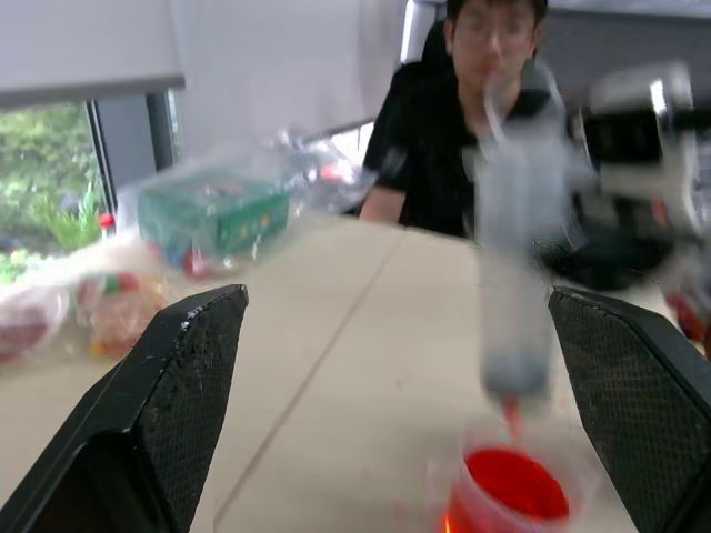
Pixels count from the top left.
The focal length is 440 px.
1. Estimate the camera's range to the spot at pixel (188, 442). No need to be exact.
69 mm
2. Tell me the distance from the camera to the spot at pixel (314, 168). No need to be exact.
694 mm
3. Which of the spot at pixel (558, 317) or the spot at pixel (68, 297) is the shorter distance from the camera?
the spot at pixel (558, 317)
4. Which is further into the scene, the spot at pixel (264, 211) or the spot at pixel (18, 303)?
the spot at pixel (264, 211)
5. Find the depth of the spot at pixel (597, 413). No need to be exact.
82 mm
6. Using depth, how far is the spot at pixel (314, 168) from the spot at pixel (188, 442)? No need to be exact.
653 mm
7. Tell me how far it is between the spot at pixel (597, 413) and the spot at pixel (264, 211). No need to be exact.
547 mm
